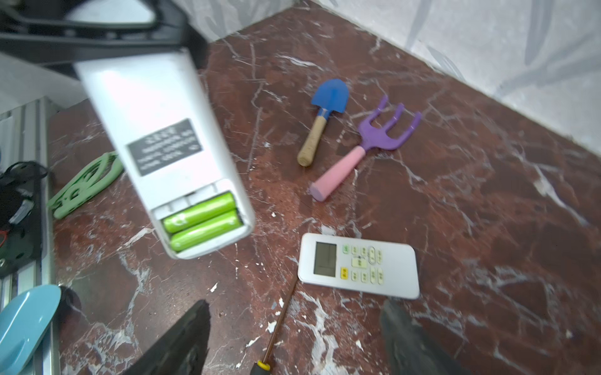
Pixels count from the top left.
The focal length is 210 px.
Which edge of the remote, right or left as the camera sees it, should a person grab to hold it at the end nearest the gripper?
left

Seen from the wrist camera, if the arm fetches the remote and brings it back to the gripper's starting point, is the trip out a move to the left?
no

